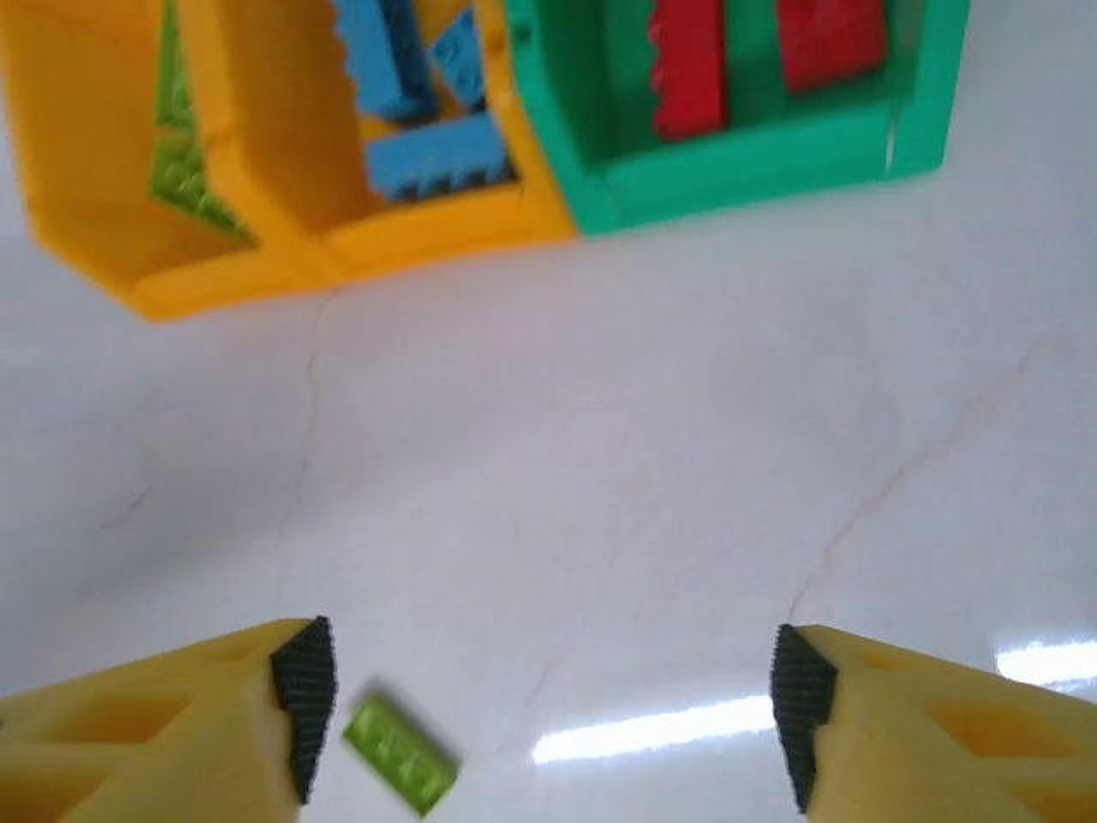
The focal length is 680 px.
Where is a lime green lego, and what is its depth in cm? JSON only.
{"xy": [413, 763], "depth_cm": 35.7}
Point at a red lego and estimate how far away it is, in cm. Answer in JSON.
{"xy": [683, 76], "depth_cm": 23.0}
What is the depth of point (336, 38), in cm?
30.3
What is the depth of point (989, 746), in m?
0.070
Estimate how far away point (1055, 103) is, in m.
0.221
